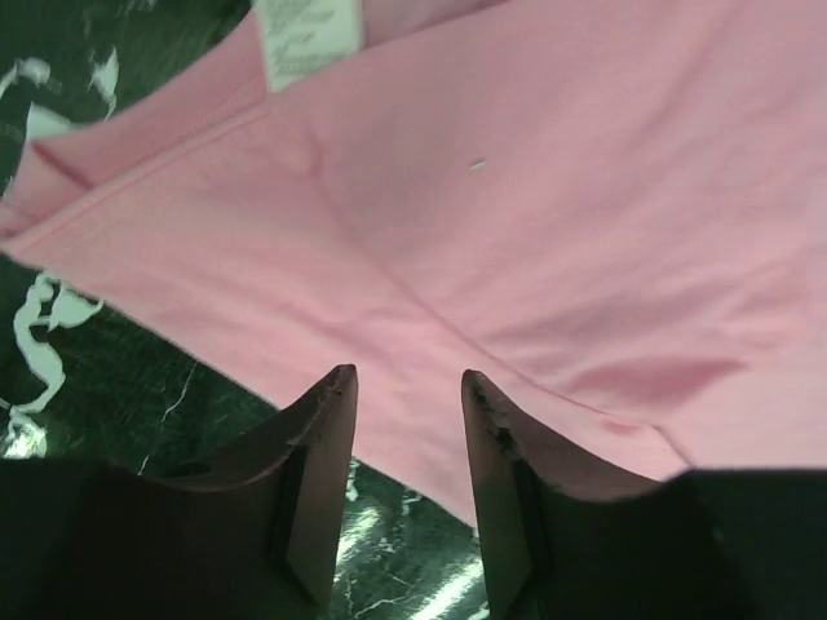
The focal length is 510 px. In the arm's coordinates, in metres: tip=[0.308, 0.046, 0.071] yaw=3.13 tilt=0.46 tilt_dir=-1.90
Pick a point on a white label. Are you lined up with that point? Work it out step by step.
White label: pixel (312, 31)
Spot straight below the gripper: (387, 299)
Gap right in the picture: about -0.023 m
Gap up in the picture: about 0.095 m
Picture right, in the arm's axes = (cos(yaw), sin(yaw)) = (cos(3.13), sin(3.13)) = (-1.000, 0.012)
Picture up, in the arm's axes = (-sin(yaw), cos(yaw)) = (-0.012, -1.000)
Move = gap right * picture right + gap up * picture up = -0.023 * (-1.000, 0.012) + 0.095 * (-0.012, -1.000) = (0.022, -0.095) m
Target = tip + move = (0.308, 0.046) + (0.022, -0.095) = (0.330, -0.049) m
Distance to move = sqrt(0.022^2 + (-0.095)^2) = 0.098 m
Lined up (within 0.02 m)? 0.098 >= 0.02, so no
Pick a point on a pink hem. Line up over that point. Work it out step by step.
Pink hem: pixel (517, 234)
Spot straight below the gripper: (387, 299)
Gap right in the picture: about 0.052 m
Gap up in the picture: about 0.026 m
Picture right, in the arm's axes = (cos(yaw), sin(yaw)) = (cos(3.13), sin(3.13)) = (-1.000, 0.012)
Picture up, in the arm's axes = (-sin(yaw), cos(yaw)) = (-0.012, -1.000)
Move = gap right * picture right + gap up * picture up = 0.052 * (-1.000, 0.012) + 0.026 * (-0.012, -1.000) = (-0.052, -0.025) m
Target = tip + move = (0.308, 0.046) + (-0.052, -0.025) = (0.256, 0.021) m
Distance to move = sqrt((-0.052)^2 + (-0.025)^2) = 0.058 m
Lined up before moving (within 0.02 m)? 0.058 >= 0.02, so no
